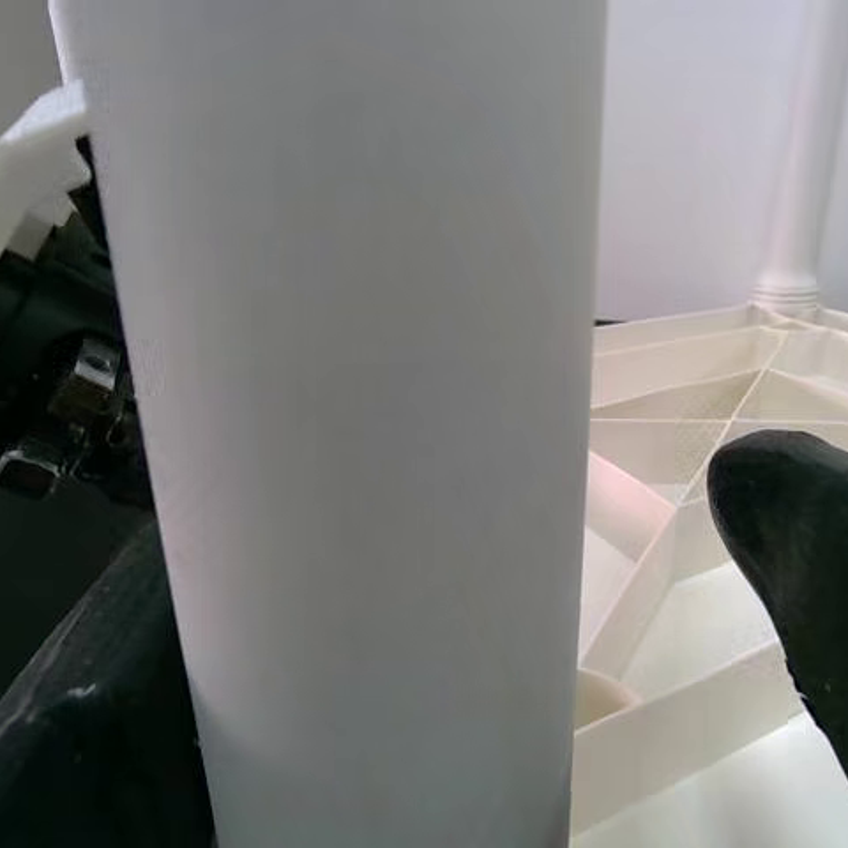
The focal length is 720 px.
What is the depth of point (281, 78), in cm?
5.5
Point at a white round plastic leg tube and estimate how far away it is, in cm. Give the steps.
Location: (352, 184)
Endpoints: (143, 423), (585, 423)
Size in pixels = 585 - 143 = 442 px
Real size ~ 3.8 cm
Depth = focal length * real size / size in pixels = 720 * 3.8 / 442 = 6.2 cm
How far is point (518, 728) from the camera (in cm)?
6.7
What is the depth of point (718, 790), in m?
0.17
